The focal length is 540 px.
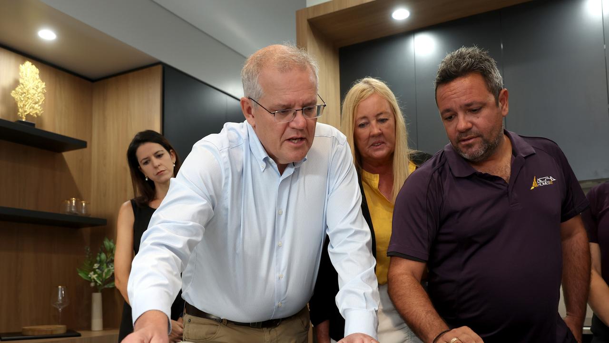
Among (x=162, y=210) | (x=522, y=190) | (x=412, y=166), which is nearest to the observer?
(x=162, y=210)

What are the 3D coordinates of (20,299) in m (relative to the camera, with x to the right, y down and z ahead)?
(-2.07, 0.93, 3.94)

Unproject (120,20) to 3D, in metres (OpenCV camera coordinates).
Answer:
(-1.39, -1.14, 4.08)

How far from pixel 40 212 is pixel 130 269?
167 cm

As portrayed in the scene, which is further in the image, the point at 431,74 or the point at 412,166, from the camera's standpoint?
the point at 431,74

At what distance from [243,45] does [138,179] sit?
286 centimetres

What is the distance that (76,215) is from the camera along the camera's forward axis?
418 cm

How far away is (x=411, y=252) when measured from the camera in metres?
1.40

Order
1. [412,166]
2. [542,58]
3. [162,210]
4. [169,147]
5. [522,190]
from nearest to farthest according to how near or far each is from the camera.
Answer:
1. [162,210]
2. [522,190]
3. [412,166]
4. [169,147]
5. [542,58]

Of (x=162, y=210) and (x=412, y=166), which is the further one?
(x=412, y=166)

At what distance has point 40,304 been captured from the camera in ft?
13.4

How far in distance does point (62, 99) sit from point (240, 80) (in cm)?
169

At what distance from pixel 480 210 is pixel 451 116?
0.27m

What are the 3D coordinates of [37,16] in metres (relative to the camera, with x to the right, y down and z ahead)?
(-1.80, -1.05, 3.65)

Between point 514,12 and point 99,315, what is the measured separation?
146 inches

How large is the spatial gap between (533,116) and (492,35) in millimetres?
593

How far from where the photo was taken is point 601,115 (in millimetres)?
3164

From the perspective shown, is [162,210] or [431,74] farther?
[431,74]

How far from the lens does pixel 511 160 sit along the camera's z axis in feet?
5.06

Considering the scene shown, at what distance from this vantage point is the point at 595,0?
3.22 m

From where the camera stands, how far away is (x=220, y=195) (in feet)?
4.59

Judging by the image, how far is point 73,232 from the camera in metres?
4.43

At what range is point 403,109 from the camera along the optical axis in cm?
370
